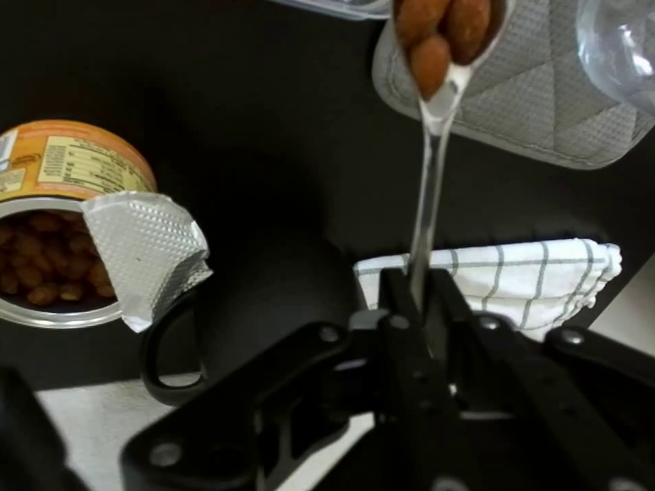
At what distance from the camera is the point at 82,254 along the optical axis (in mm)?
253

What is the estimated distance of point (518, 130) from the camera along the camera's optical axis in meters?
0.300

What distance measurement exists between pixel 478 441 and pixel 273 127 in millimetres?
214

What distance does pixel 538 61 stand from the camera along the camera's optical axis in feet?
0.882

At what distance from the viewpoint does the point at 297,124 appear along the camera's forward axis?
27.2 cm

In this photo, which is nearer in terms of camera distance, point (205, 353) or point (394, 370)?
point (394, 370)

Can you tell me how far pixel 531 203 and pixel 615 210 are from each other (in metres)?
0.083

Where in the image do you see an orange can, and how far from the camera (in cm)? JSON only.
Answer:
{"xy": [63, 164], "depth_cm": 21.4}

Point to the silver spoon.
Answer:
[432, 164]

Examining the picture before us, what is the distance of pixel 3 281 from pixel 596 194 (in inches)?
15.13

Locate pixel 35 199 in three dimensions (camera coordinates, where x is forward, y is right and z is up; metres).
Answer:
(0.197, -0.115, 0.018)

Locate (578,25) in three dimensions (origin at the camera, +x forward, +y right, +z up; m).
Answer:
(0.245, 0.122, 0.107)

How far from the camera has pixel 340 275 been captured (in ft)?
0.947

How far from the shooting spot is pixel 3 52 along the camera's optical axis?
0.694 ft

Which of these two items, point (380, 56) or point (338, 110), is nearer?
point (380, 56)

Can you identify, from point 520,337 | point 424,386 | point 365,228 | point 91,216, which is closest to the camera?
point 424,386

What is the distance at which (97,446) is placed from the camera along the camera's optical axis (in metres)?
0.371

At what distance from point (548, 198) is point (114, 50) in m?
0.296

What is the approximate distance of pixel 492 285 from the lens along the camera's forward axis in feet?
1.281
